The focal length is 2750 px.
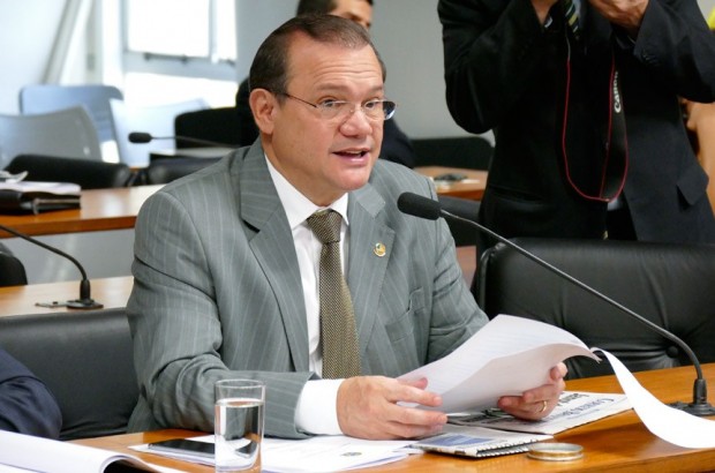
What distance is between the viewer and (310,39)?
4.89 meters

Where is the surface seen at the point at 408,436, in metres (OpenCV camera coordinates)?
(0.07, 0.29, 3.94)

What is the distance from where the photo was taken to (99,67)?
23.5 meters

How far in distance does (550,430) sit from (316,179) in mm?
949

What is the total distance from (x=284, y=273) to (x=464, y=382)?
31.7 inches

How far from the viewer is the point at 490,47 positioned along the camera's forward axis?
6.02 m

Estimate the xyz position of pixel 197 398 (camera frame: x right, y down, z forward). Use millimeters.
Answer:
(-240, 243, 4121)

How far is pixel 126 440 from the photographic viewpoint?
399 cm

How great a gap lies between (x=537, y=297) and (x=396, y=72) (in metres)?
11.9

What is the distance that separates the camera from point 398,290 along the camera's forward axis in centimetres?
496

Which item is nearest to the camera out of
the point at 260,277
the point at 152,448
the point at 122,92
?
the point at 152,448

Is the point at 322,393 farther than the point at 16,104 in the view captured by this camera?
No

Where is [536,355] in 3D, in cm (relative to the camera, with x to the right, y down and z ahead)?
(26, 17, 396)

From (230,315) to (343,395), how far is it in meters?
0.59

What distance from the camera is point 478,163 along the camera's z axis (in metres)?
16.7

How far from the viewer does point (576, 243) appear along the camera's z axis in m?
5.57

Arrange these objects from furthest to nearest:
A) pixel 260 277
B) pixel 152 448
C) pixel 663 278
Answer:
pixel 663 278
pixel 260 277
pixel 152 448

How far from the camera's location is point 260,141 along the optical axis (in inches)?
199

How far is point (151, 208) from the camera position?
4.68 m

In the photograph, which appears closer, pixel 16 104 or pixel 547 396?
pixel 547 396

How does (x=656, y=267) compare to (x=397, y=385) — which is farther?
(x=656, y=267)

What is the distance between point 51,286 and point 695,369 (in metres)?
2.87

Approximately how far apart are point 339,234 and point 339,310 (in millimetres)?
185
